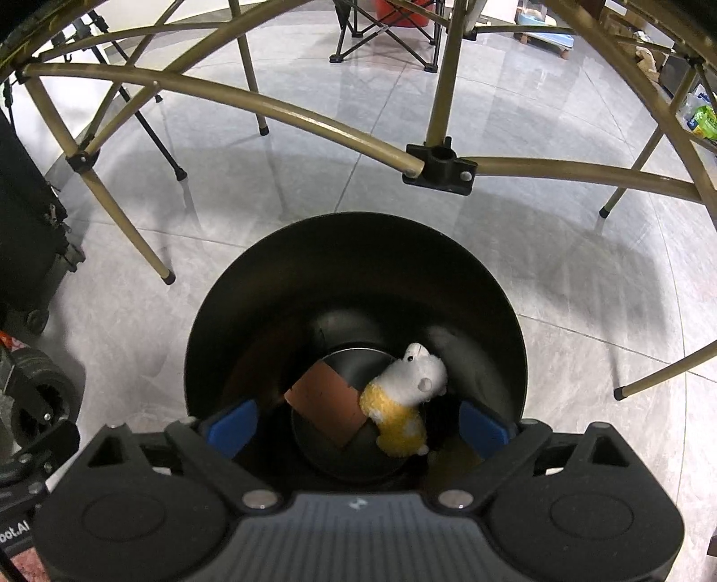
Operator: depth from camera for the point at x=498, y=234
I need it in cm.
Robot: 56.3 cm.
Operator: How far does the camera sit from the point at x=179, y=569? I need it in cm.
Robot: 3.4 cm.
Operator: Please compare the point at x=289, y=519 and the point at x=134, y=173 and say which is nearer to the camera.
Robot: The point at x=289, y=519.
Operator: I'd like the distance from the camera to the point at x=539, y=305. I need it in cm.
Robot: 51.0 cm.
